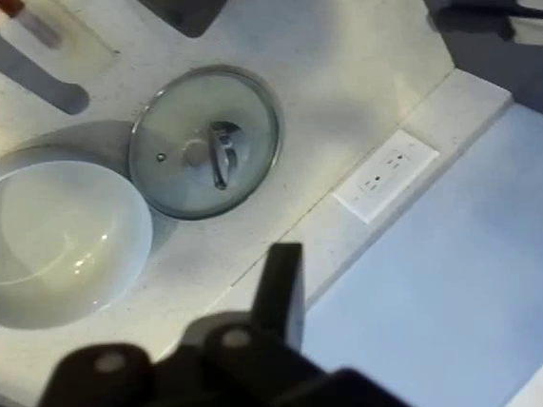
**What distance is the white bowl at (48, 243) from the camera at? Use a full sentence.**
Looking through the camera, the white bowl at (48, 243) is about 695 millimetres away.

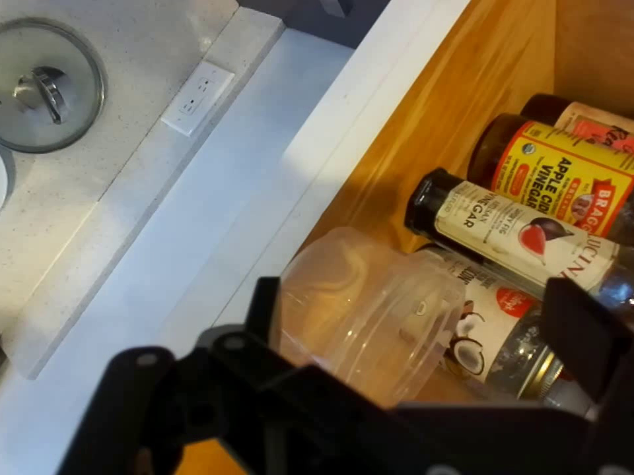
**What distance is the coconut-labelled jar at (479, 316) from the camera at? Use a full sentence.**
Looking through the camera, the coconut-labelled jar at (479, 316) is about 352 millimetres away.

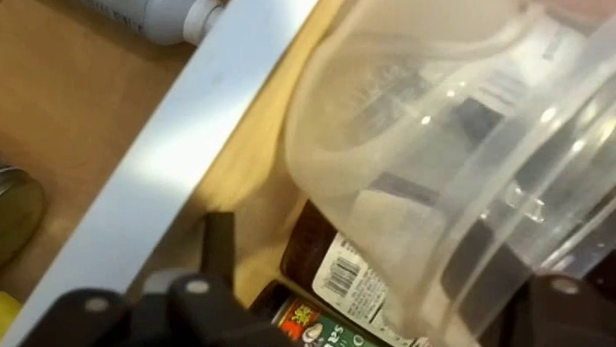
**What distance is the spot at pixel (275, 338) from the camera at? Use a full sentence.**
Looking through the camera, the spot at pixel (275, 338) is about 99 millimetres away.

